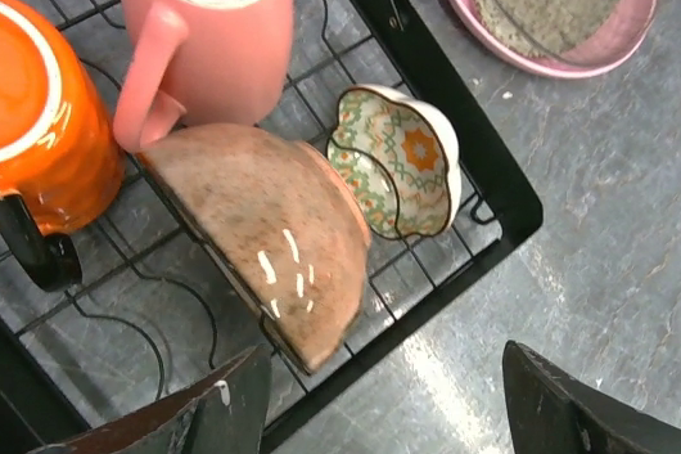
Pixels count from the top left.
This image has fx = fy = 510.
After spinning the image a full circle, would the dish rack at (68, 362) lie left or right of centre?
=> Left
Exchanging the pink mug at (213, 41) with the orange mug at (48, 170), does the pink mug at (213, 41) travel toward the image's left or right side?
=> Left
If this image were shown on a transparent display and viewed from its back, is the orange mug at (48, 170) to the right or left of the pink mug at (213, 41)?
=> Right
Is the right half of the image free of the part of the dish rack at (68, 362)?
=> Yes
